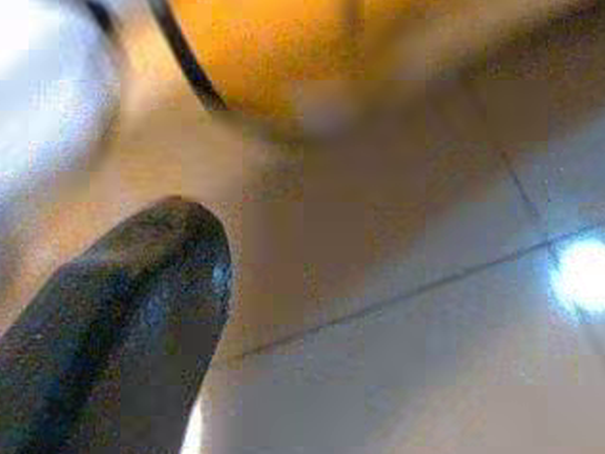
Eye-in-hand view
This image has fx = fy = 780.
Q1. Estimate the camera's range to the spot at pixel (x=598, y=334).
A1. 73.6 centimetres

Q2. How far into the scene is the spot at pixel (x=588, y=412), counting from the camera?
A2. 71.0 centimetres

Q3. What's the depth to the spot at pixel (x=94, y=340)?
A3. 7.2 centimetres

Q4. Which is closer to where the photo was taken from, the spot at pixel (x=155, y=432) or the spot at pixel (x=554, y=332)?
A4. The spot at pixel (x=155, y=432)

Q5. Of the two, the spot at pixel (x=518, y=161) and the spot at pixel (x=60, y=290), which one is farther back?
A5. The spot at pixel (x=518, y=161)

